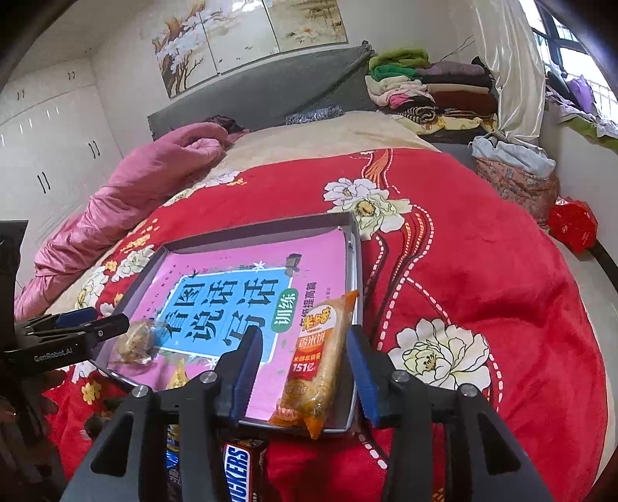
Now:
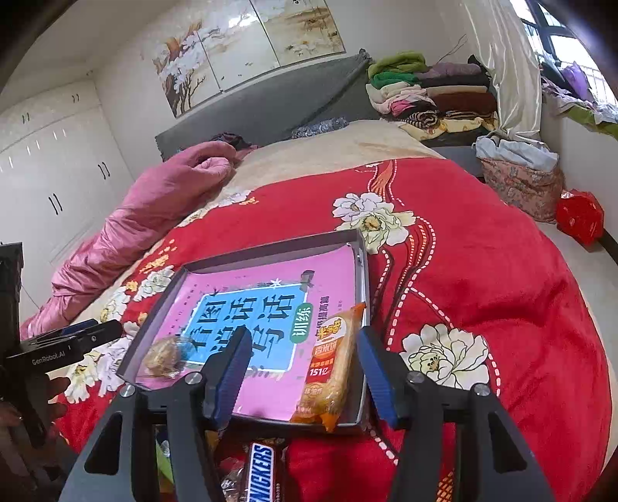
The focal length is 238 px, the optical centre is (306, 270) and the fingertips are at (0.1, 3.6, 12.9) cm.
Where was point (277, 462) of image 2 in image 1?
[254, 467]
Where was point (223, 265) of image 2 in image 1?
[204, 246]
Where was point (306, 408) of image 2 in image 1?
[288, 409]
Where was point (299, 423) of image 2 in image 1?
[280, 426]
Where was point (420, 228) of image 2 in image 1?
[416, 216]
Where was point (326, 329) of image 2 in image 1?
[312, 319]
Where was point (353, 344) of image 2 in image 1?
[343, 337]
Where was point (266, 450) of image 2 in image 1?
[241, 454]
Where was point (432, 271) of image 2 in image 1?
[429, 261]
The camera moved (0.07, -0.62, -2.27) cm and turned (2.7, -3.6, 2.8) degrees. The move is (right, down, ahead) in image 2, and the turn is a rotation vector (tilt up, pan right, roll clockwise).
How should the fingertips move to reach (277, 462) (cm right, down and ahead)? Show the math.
In image 1: (254, 467)
Lens distortion: too large to triangulate
Depth ≈ 12.6 cm
Right of the camera ≈ -2.0 cm
Down from the camera ≈ 13.5 cm
Offset = (right, down, depth) - fingertips = (-2.0, 13.5, 12.6) - (0.1, 3.6, 12.9) = (-2.1, 9.9, -0.3) cm
Between the fingers? no
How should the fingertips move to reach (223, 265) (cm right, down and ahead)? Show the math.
In image 1: (204, 246)
Lens distortion: small
With the camera's turn undone = (204, 246) rotated by (-2.7, 3.6, -2.8) degrees = (221, 262)
Disparity in y = 262 - 265 = -3 px, too small to triangulate
Depth ≈ 35.8 cm
Right of the camera ≈ -13.1 cm
Down from the camera ≈ -0.7 cm
Offset = (right, down, depth) - fingertips = (-13.1, -0.7, 35.8) - (0.1, 3.6, 12.9) = (-13.2, -4.3, 22.9) cm
Between the fingers? no
